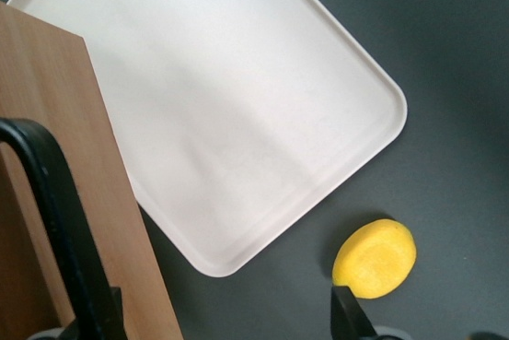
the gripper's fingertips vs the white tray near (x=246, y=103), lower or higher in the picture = lower
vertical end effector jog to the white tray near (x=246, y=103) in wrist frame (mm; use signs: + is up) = 94
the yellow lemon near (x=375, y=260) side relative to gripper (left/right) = right
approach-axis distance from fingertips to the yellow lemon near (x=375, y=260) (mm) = 153
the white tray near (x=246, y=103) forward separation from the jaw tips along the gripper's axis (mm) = 213
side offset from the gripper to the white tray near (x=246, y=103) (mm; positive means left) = -9
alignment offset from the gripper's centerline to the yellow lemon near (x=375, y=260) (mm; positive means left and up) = (-123, -46)
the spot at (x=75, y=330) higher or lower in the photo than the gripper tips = lower
